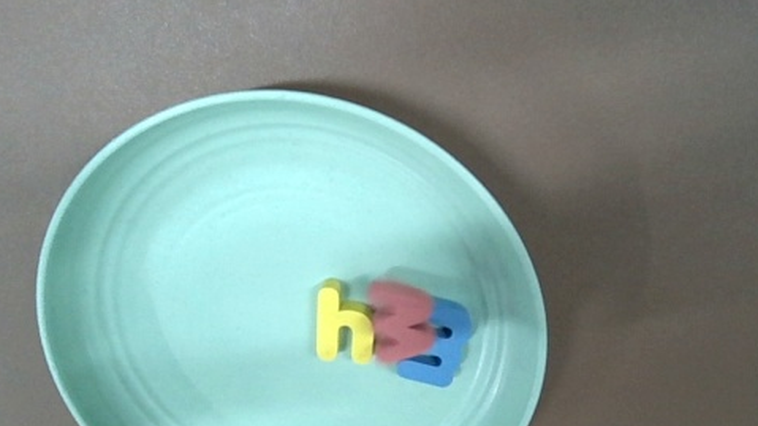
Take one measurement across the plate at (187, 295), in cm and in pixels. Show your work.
Physical size ≈ 19.7 cm
Edges: (52, 217), (532, 416)
Apparent size = √((532 − 52)² + (416 − 217)²) = 520 px
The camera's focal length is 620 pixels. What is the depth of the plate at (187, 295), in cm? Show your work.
Depth = focal length × physical size ÷ apparent size = 620 × 19.7 ÷ 520 = 23.5 cm
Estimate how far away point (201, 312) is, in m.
0.264
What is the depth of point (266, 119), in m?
0.218
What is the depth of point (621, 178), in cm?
23.1
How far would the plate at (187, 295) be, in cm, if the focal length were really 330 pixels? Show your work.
Depth = focal length × physical size ÷ apparent size = 330 × 19.7 ÷ 520 = 12.5 cm
